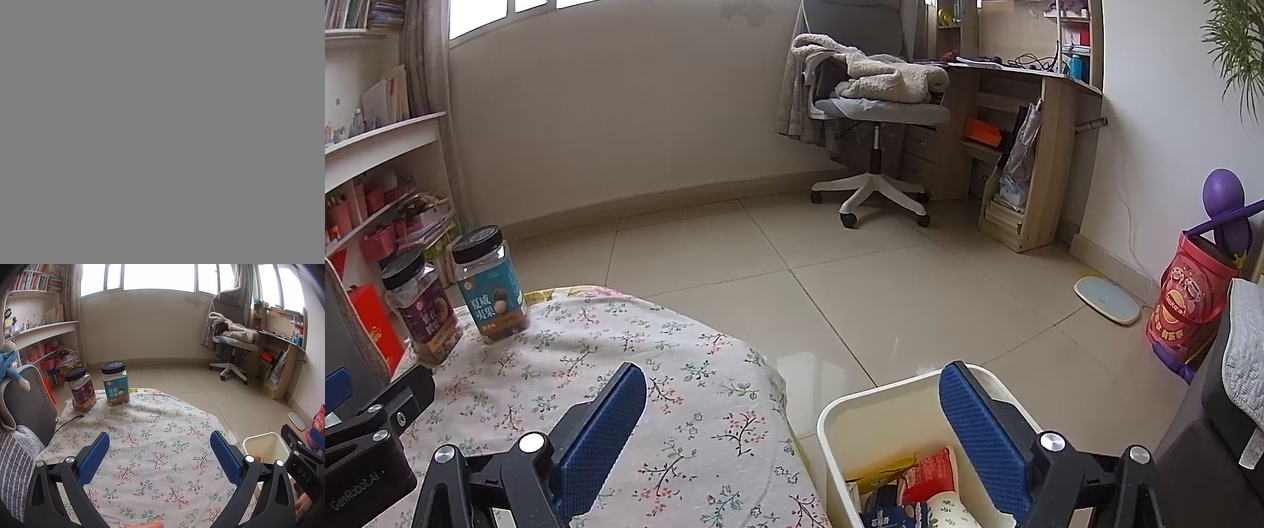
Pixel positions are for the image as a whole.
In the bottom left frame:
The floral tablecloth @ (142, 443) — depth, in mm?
346 mm

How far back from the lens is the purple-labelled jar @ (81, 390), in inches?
15.5 in

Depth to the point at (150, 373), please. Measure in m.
1.410 m

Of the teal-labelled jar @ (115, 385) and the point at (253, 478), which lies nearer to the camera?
the point at (253, 478)

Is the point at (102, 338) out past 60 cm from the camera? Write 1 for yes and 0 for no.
1

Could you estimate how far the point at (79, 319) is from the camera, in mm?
1073 mm

